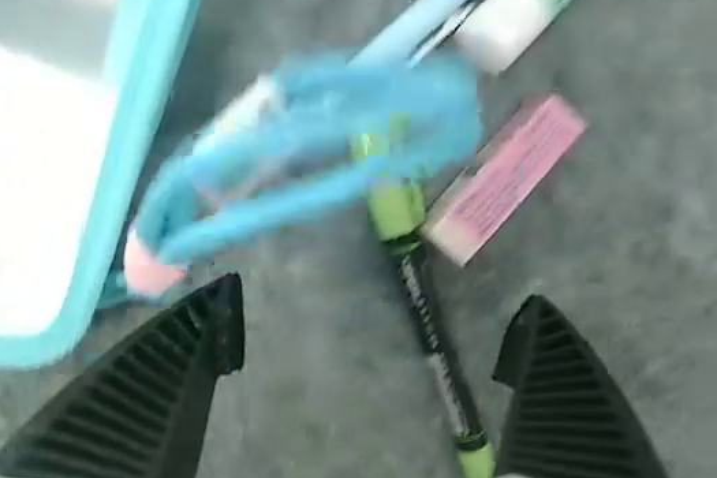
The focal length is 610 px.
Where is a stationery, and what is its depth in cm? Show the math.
Pixel: (505, 176)
Edge pixels: (437, 247), (569, 104)
Apparent size = sqrt((569 - 437)**2 + (247 - 104)**2) = 195 px
True size ~ 6.0 cm
Distance from the camera = focal length * true size / apparent size = 610 * 6.0 / 195 = 18.8 cm
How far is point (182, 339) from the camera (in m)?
0.111
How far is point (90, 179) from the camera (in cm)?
18.4
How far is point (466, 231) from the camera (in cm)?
18.4
